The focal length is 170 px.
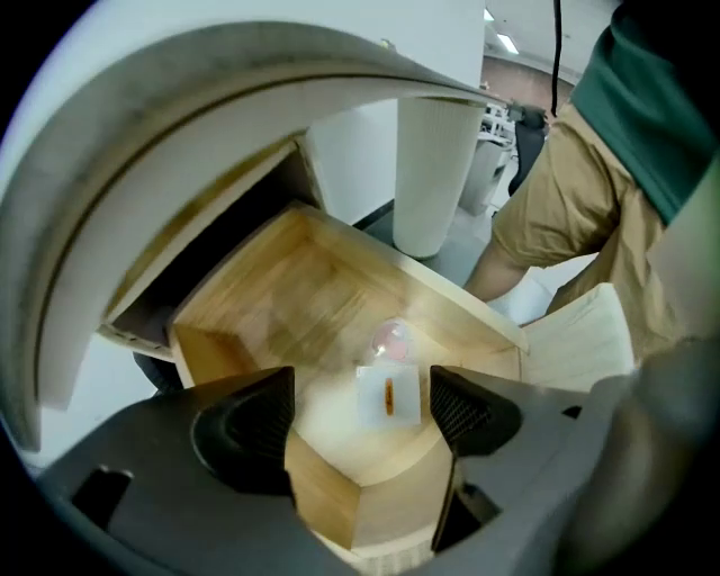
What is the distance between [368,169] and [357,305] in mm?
748

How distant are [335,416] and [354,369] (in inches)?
2.47

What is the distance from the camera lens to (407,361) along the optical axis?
7.53 inches

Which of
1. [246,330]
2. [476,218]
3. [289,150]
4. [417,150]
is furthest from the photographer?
[476,218]

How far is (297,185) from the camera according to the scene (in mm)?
178

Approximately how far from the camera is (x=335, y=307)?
0.22m

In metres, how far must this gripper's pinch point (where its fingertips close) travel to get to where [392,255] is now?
0.09

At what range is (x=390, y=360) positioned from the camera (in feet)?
0.64

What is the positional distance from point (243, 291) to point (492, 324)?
263 millimetres

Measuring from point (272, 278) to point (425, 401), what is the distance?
251 millimetres

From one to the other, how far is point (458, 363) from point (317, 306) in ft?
0.64

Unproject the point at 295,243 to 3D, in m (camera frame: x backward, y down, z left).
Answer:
(-0.217, -0.058, 0.090)

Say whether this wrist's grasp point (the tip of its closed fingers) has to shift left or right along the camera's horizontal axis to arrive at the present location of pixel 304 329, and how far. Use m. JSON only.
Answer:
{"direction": "left", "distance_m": 0.084}

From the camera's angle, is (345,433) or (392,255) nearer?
(392,255)

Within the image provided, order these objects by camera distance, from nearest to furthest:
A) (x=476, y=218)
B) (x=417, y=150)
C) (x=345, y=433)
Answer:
1. (x=345, y=433)
2. (x=417, y=150)
3. (x=476, y=218)

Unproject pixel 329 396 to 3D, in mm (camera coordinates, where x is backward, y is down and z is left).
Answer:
(-181, 132, 39)

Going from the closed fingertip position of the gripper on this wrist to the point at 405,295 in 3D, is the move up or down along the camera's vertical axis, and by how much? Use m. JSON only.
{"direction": "up", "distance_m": 0.045}

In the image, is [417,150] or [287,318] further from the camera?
[417,150]

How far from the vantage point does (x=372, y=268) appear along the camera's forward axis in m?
0.17

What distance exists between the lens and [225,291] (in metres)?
0.17

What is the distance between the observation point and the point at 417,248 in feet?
2.72

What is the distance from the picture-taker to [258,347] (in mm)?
207

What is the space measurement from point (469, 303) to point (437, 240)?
2.562ft

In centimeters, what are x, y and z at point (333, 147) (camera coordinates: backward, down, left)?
(-53.1, -52.3, 10.7)

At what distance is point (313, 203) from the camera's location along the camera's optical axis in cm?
19.0

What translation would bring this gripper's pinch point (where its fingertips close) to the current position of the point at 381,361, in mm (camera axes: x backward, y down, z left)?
(-84, 37, -16)
